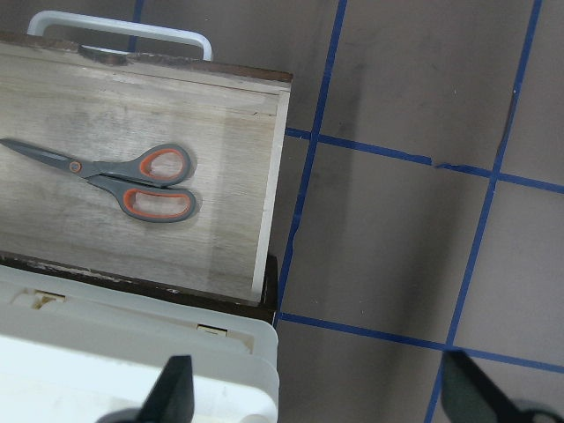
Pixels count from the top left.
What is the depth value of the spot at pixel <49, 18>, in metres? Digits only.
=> 0.372
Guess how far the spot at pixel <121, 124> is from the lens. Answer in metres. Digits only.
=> 0.406
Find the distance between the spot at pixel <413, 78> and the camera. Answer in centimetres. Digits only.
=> 51.3
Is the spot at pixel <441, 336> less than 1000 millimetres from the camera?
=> yes
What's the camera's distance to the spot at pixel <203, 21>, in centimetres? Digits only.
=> 50.2
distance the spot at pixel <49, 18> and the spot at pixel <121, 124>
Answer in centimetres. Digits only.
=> 11.1
